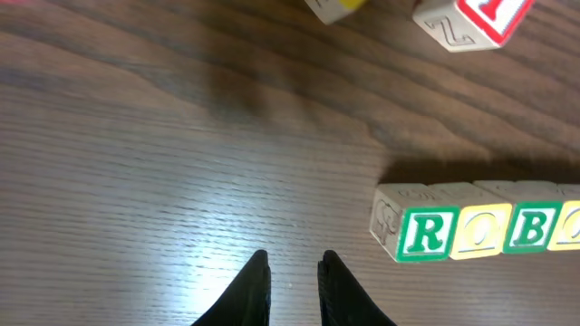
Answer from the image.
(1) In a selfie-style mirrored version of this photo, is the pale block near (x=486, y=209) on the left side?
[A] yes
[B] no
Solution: [A]
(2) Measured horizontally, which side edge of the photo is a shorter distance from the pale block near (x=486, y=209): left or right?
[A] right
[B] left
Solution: [A]
